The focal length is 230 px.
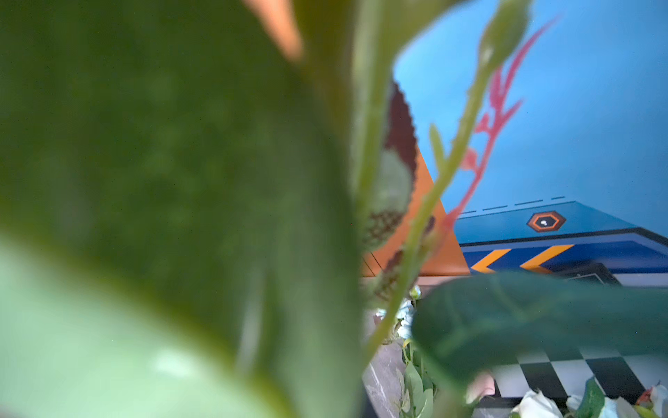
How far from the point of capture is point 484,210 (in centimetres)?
40.9

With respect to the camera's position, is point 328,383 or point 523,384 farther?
point 523,384

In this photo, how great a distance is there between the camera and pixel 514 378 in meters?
0.33

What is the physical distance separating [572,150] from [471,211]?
15.2cm

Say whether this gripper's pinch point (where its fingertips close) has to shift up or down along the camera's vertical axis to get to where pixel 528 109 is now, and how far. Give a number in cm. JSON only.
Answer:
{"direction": "up", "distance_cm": 16.1}

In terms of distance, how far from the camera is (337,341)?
5.3cm

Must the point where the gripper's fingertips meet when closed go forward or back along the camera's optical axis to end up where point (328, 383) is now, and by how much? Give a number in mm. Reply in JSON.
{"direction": "back", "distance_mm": 43}

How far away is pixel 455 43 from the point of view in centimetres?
28.1

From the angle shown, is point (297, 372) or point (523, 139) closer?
point (297, 372)

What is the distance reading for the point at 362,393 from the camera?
0.206ft

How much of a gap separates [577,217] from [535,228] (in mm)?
52

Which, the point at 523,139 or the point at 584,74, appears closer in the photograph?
the point at 584,74

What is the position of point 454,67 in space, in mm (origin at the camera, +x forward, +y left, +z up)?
(296, -162, 161)

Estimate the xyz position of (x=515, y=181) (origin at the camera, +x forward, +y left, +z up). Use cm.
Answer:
(35.8, -29.0, 3.2)

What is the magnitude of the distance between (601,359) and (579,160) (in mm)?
238

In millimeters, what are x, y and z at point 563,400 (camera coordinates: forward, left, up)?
(292, -295, -228)

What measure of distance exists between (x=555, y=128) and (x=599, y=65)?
68 millimetres

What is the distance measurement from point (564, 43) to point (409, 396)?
44.9 centimetres

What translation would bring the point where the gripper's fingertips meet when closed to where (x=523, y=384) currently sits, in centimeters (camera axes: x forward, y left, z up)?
(22.3, -26.8, -17.8)

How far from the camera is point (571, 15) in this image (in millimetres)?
234

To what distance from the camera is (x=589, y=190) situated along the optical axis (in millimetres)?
328

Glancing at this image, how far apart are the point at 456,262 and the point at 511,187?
203 millimetres

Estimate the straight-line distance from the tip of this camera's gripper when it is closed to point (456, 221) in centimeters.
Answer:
42.8

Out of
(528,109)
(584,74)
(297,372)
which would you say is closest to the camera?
(297,372)

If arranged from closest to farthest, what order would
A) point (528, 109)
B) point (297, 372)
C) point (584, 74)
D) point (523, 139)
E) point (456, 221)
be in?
point (297, 372) → point (584, 74) → point (528, 109) → point (523, 139) → point (456, 221)

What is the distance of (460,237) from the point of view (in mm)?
463

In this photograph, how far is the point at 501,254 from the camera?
1.489ft
